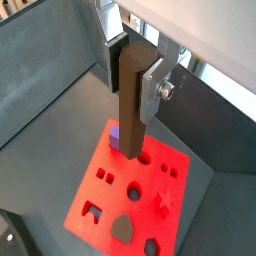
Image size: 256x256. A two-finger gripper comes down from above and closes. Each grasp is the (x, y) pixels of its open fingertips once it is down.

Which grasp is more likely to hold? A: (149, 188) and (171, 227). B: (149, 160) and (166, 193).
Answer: A

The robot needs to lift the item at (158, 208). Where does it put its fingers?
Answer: [[153, 190], [171, 220]]

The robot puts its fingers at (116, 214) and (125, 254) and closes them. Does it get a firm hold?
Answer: Yes

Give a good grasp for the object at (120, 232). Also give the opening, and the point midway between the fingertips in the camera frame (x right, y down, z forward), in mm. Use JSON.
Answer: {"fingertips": [[106, 227], [137, 229]], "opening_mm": 64, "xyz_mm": [-7, 154, 317]}

